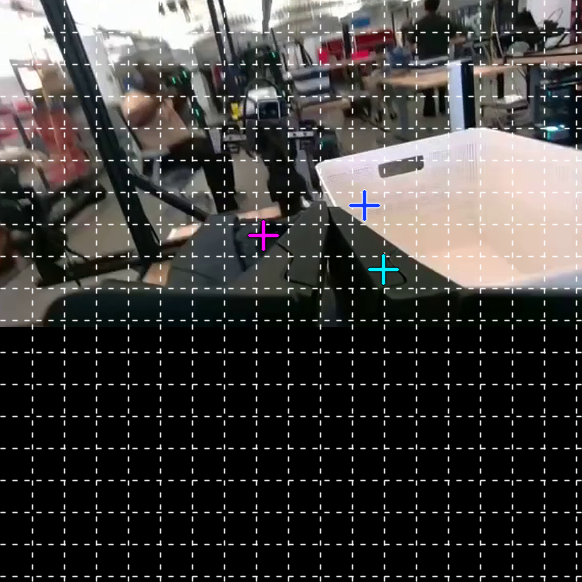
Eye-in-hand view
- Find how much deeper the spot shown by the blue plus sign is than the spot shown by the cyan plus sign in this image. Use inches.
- 19.8 inches
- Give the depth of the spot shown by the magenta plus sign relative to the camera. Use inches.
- 13.7 inches
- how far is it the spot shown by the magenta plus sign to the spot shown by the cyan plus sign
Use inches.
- 11.5 inches
